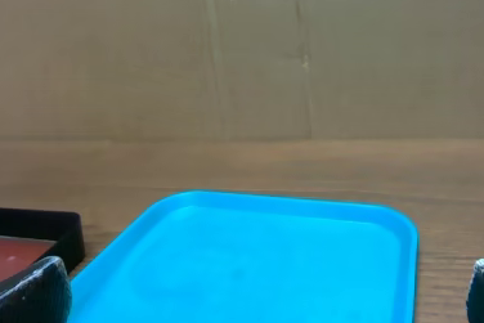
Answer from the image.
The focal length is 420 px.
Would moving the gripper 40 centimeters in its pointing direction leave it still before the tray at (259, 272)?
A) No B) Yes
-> A
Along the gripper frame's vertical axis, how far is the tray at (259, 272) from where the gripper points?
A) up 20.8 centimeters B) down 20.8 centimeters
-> B
